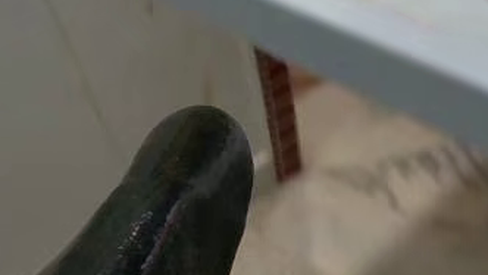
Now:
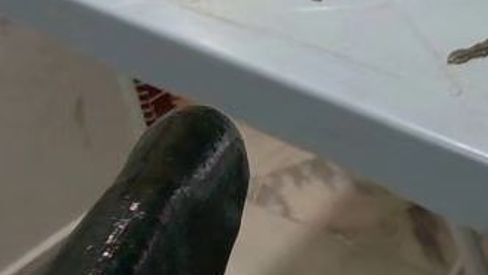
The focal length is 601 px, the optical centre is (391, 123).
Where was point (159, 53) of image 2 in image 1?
[337, 49]
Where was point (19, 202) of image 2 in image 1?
hidden
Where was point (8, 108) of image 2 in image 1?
[147, 88]
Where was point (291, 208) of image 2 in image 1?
[398, 199]
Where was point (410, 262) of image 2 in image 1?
out of view
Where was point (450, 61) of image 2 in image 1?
out of view
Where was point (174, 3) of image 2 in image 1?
out of view
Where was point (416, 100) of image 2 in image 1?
out of view
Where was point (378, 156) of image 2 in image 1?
out of view
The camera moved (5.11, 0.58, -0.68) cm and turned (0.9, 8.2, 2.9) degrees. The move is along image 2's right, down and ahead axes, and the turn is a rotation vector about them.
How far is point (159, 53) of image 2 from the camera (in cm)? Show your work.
Match in image 1: (337, 49)
Lens distortion: small
Without the rotation = (337, 49) rotated by (-0.9, -8.2, -2.9) degrees = (245, 62)
Parallax in x = 245 - 159 = 86 px
Pixels from centre = 245 - 391 = -146 px
Depth = (focal length * move right - pixels from centre * move ahead) / parallax = (601 * 5.11 - (-146) * (-0.68)) / 86 = (3071.11 - 99.28) / 86 = 2971.83 / 86 = 34.6 cm
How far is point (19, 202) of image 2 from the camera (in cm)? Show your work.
Match in image 1: hidden, so can't triangulate
Depth: about 94.4 cm
